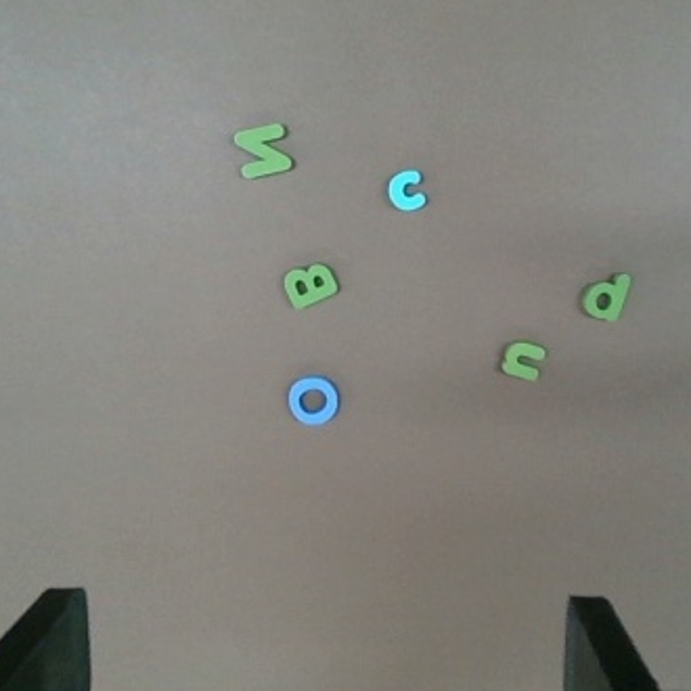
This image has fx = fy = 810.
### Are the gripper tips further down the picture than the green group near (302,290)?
yes

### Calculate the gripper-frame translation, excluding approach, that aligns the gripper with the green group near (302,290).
left 1.6 in, then up 2.2 in

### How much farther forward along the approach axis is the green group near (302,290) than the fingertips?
14.9 in

